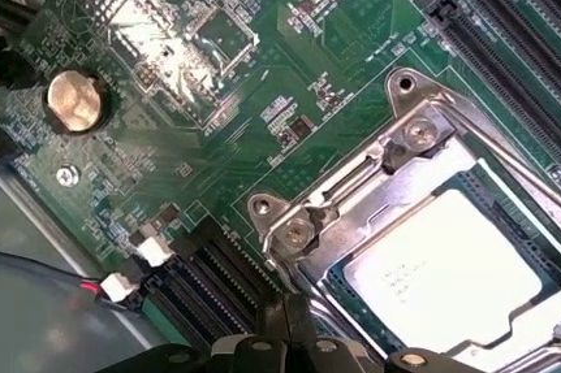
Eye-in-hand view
How do the coin battery seen at (76, 102) and the cpu seen at (451, 269) compare, which is closer to the camera?

The cpu.

Tell me the width of the coin battery seen at (76, 102) in the real world. I need it in centimetres.

2.1 centimetres.

How far back from the lens is the green motherboard seen at (219, 48)? I need it in centimetres.

15.4 centimetres.

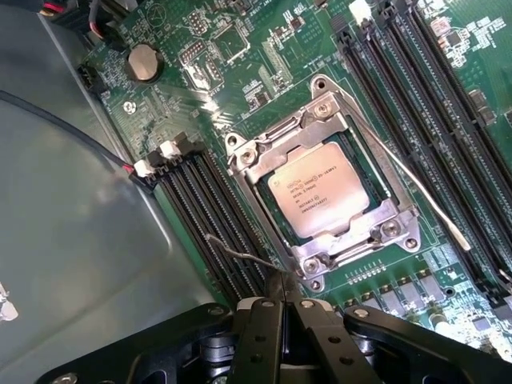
Tell me the width of the cpu seen at (318, 190) in the real world. I need it in centimetres.

4.3 centimetres.

How far back from the lens is the cpu seen at (318, 190)? I need it in centimetres.

16.3 centimetres.

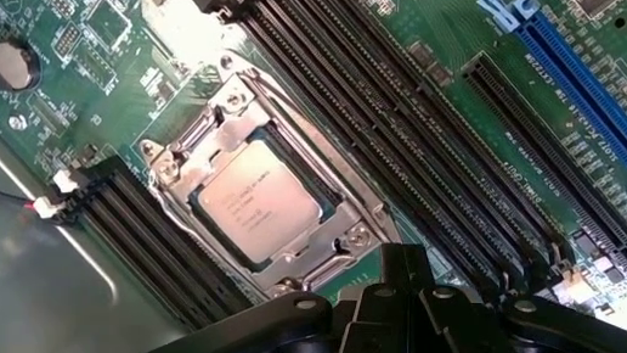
How far back from the lens is the cpu seen at (255, 201)? I need it in centimetres.

18.4 centimetres.

